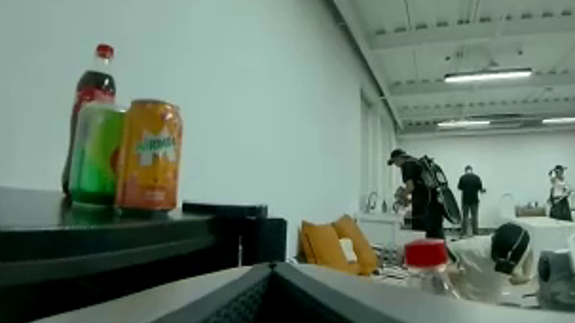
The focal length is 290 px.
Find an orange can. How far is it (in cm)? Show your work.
Position in the image: (150, 156)
Edges: (121, 153), (179, 158)
Span in the image = sqrt((179 - 121)^2 + (158 - 153)^2) = 58 px
Physical span ≈ 5.8 cm
Distance = focal length * physical span / span in the image = 290 * 5.8 / 58 = 29.0 cm
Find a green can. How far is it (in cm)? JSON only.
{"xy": [99, 126], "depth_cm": 28.4}
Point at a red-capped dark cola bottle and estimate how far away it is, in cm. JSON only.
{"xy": [95, 88], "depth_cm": 39.0}
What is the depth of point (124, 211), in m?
0.249
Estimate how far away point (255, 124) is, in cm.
140.5
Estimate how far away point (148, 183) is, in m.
0.260
